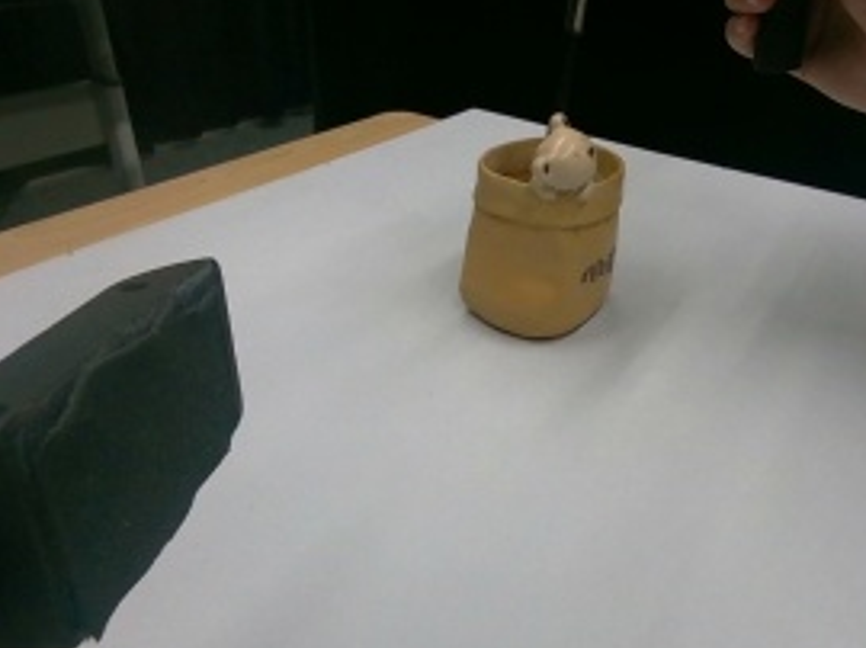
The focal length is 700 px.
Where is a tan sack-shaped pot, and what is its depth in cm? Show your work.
Position in the image: (540, 242)
Endpoints: (471, 229), (614, 250)
Size in pixels = √((614 - 471)² + (250 - 229)²) = 145 px
Physical size ≈ 7.1 cm
Depth = focal length · physical size / size in pixels = 700 · 7.1 / 145 = 34.3 cm
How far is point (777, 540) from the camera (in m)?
0.251
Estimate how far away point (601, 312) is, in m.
0.378
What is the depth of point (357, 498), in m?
0.256
